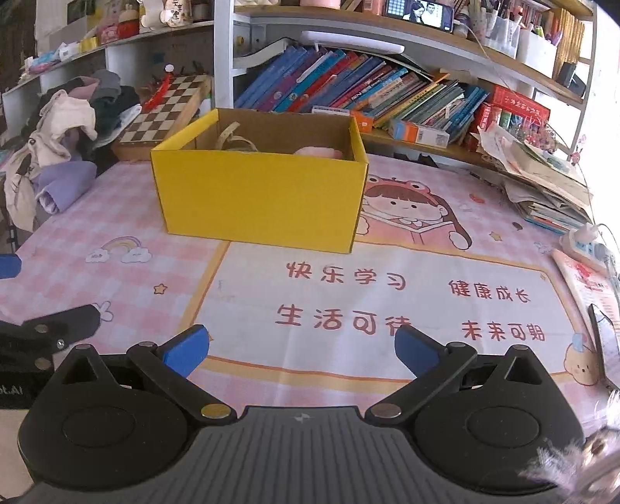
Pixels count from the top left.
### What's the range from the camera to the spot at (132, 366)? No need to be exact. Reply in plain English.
About 71 millimetres.

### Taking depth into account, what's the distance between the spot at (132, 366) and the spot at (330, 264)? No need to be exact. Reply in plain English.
~275 millimetres

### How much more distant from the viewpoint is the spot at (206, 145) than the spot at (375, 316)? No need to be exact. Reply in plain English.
Looks like 142 millimetres.

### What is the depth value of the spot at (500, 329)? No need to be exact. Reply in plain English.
The spot at (500, 329) sits about 268 millimetres away.

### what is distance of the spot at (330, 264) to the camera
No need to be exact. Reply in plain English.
331 millimetres, roughly.

